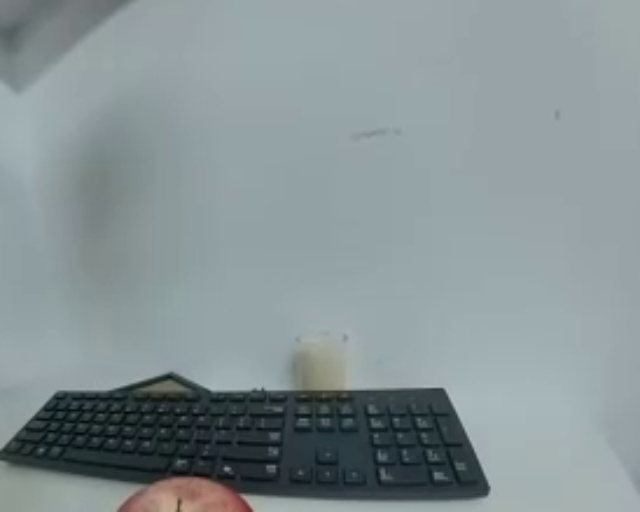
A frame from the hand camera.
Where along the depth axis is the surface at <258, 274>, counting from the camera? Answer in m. 0.446
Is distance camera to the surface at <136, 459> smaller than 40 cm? yes
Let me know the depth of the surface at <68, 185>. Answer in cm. 51.6
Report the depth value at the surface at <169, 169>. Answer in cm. 46.5
